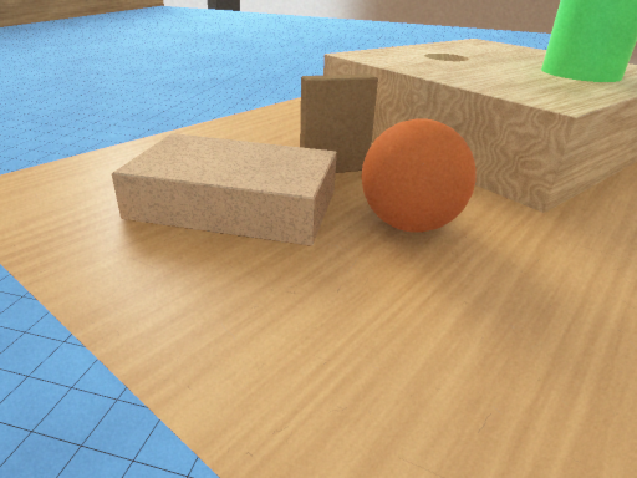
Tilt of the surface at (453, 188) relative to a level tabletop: 78°
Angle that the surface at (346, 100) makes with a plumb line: 0°
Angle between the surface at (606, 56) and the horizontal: 90°
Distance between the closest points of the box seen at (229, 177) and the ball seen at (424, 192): 18 mm
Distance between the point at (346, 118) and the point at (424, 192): 101 mm
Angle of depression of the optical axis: 31°
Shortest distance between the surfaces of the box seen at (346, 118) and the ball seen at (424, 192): 47 mm
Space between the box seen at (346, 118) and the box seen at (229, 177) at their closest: 19 mm
